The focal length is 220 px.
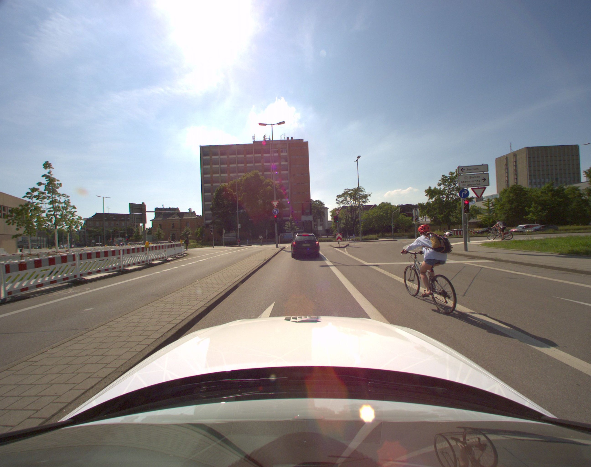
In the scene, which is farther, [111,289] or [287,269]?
[287,269]

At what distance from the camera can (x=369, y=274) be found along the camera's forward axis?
7879 millimetres

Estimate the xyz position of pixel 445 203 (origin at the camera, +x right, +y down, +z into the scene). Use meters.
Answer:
(32.95, -6.31, 50.01)

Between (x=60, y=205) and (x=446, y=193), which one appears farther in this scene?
(x=446, y=193)

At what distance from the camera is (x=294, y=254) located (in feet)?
44.4

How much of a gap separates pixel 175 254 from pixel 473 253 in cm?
1968

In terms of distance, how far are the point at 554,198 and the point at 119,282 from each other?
281 feet

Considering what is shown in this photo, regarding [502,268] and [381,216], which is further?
[381,216]

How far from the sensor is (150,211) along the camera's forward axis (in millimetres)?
27906

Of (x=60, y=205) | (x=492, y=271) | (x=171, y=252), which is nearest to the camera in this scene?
(x=492, y=271)

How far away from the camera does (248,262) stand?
10.5 m

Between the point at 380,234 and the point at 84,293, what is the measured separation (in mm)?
55173

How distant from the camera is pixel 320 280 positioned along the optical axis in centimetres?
689

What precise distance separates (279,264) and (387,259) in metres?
5.82

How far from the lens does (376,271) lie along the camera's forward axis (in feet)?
27.3

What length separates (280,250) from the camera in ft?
58.9

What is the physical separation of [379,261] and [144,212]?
28.4 metres

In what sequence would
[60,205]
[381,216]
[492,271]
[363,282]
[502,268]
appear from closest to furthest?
[363,282] → [492,271] → [502,268] → [60,205] → [381,216]

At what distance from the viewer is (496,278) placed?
6727 millimetres

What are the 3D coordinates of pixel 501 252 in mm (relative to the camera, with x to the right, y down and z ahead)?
(11044, 1081, 12070)

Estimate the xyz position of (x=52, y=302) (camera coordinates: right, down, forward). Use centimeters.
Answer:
(-634, 177, 568)

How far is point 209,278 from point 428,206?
5968 centimetres

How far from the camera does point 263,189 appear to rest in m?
60.7
